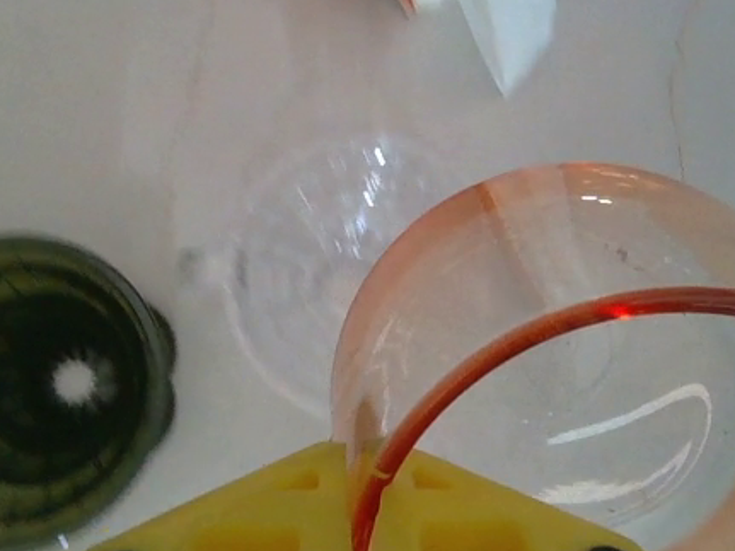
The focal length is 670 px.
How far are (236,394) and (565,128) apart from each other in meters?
0.215

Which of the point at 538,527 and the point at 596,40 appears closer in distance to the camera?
the point at 538,527

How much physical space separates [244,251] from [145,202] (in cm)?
5.3

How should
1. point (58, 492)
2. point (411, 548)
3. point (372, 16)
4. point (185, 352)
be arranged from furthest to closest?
1. point (372, 16)
2. point (185, 352)
3. point (58, 492)
4. point (411, 548)

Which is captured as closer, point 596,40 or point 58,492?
point 58,492

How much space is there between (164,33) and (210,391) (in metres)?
0.177

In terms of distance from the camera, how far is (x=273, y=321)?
31.9 cm

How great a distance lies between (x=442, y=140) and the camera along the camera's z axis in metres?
0.341

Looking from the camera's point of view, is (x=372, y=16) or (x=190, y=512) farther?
(x=372, y=16)

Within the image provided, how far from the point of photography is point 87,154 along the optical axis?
31.5cm

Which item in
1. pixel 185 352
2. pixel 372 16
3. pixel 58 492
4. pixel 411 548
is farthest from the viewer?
pixel 372 16

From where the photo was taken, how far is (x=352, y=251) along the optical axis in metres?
0.328

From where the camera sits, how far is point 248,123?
0.328 m

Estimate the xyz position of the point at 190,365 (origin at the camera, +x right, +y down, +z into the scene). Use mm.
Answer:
(-82, 41, 311)

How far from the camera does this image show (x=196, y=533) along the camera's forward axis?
2.73 inches

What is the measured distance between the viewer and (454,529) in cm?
7.3

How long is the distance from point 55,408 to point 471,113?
244 mm

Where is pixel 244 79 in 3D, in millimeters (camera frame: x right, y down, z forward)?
(-62, -98, 330)

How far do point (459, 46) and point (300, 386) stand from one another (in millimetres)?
192

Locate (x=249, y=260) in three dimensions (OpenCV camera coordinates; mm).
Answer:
(-56, -8, 320)

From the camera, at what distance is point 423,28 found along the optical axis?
347 millimetres

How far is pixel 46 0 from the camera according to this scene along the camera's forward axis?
12.60 inches
